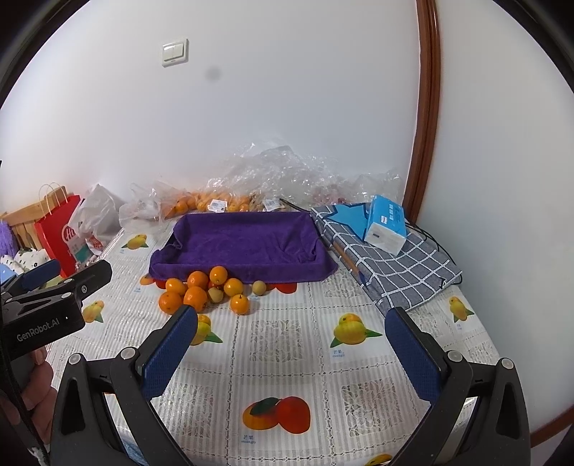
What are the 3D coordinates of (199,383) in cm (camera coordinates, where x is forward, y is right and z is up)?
(23.6, -12.4, -18.7)

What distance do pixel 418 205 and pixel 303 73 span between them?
586 mm

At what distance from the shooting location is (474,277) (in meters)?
0.46

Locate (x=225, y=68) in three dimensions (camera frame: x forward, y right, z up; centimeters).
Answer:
(47.8, -19.5, 51.9)

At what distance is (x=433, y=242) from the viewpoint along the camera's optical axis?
0.60 meters

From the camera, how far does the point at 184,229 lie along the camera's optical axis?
49.8cm

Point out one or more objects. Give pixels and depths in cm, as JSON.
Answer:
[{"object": "purple towel", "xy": [244, 244], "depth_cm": 49.3}, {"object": "checked cloth", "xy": [394, 265], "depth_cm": 43.2}, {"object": "blue tissue pack", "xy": [386, 229], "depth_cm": 43.9}]

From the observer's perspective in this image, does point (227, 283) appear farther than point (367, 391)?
Yes

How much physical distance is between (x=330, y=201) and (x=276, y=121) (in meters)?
0.29

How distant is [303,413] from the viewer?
8.44 inches

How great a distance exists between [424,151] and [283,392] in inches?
30.27

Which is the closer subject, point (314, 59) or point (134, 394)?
point (134, 394)

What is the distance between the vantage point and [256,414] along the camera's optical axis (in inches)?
8.29

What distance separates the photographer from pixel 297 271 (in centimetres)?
39.8

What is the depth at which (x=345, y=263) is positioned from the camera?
440mm

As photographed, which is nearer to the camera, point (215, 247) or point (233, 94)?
point (215, 247)

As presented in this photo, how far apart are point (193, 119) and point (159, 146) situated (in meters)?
0.15

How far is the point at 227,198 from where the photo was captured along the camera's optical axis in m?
0.62
